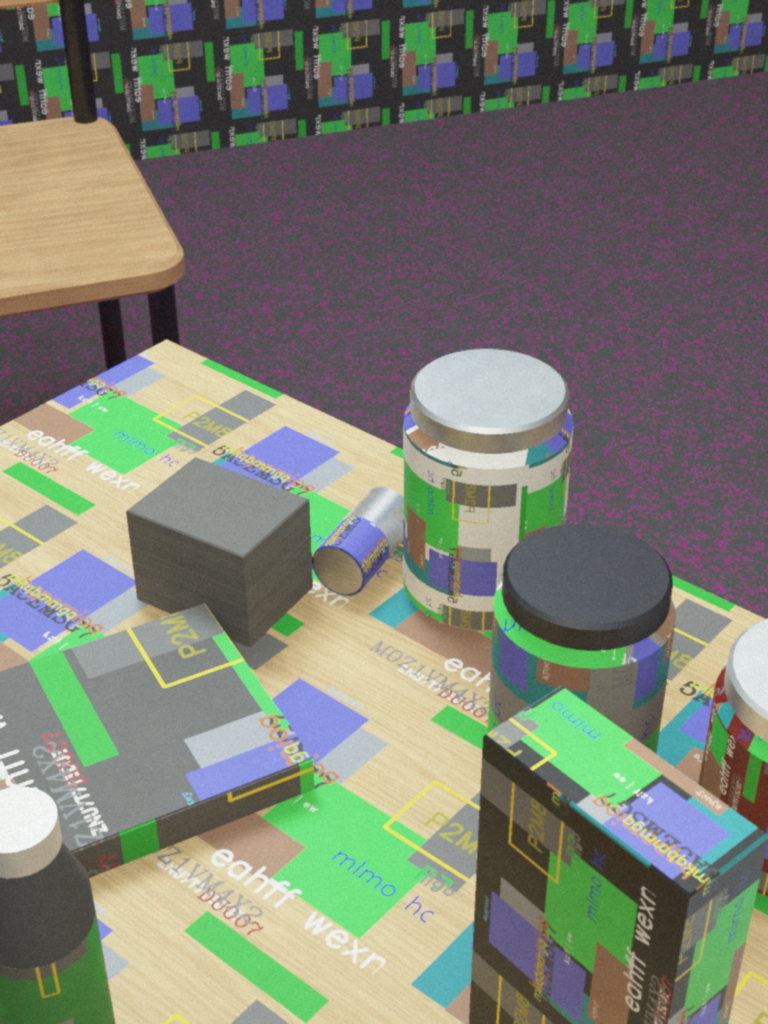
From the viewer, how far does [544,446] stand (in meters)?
0.744

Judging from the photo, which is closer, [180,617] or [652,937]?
[652,937]

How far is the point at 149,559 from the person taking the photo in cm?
80.1

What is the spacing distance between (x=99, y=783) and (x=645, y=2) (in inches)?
104.67

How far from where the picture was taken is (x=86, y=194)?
1.624m

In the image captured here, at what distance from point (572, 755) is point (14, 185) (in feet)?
4.285

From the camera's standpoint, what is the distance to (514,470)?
73.7 cm

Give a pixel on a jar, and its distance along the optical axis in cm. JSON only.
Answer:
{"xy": [479, 476], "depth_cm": 73.9}

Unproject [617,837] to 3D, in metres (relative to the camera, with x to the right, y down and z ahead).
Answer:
(0.073, 0.101, 0.472)

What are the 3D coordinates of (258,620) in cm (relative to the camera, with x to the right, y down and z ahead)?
(-6.5, 5.6, 79.1)

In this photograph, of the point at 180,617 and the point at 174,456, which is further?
the point at 174,456

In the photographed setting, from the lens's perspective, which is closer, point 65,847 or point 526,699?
point 65,847

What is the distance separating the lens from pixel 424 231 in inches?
101.87

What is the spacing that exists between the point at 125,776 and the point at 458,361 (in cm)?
26.6

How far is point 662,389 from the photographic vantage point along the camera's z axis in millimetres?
2174

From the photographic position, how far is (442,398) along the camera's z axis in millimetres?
750

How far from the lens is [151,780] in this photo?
691mm

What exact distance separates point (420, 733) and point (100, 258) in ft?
2.926
